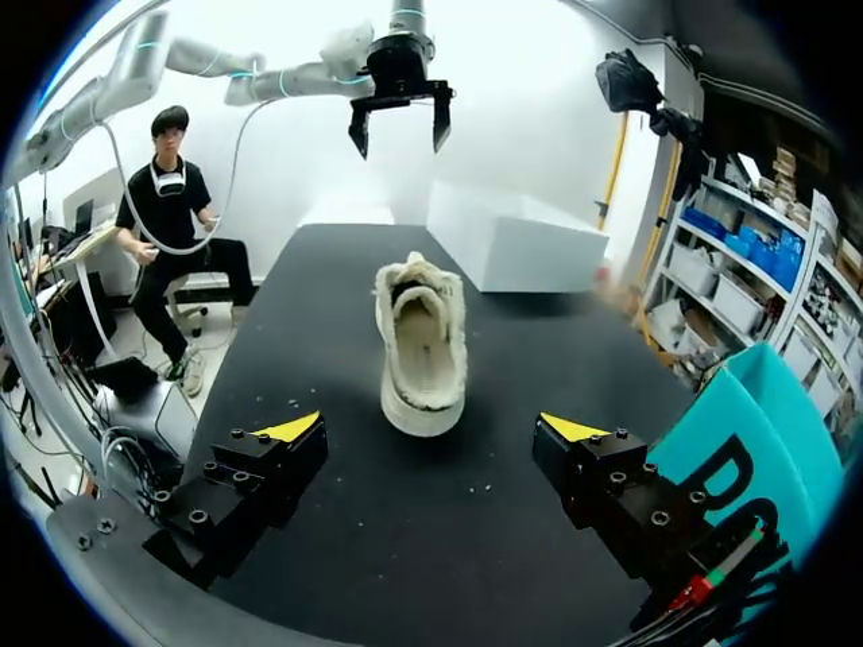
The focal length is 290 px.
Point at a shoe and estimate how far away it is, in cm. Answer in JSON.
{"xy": [421, 336], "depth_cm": 30.2}
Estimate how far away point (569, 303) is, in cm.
51.4
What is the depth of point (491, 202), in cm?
78.4
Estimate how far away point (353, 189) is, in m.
1.51
